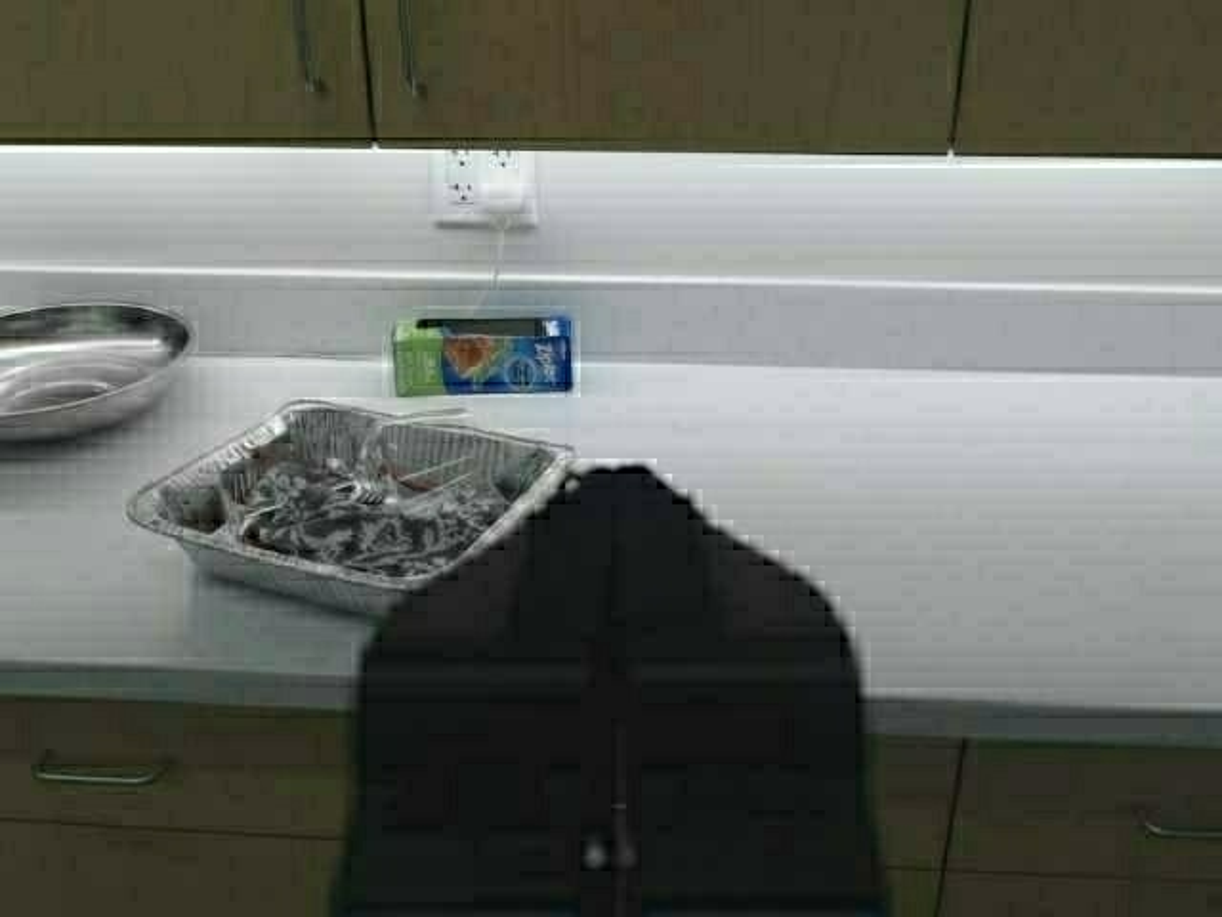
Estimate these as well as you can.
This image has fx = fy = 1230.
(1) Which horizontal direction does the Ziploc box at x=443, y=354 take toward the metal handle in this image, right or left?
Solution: Left.
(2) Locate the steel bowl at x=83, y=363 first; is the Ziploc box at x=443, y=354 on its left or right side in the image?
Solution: Right.
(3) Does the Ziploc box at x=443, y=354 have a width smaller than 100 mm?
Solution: Yes.
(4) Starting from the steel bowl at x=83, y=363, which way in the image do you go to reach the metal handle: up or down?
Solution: Down.
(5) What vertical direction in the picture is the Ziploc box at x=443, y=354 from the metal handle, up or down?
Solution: Up.
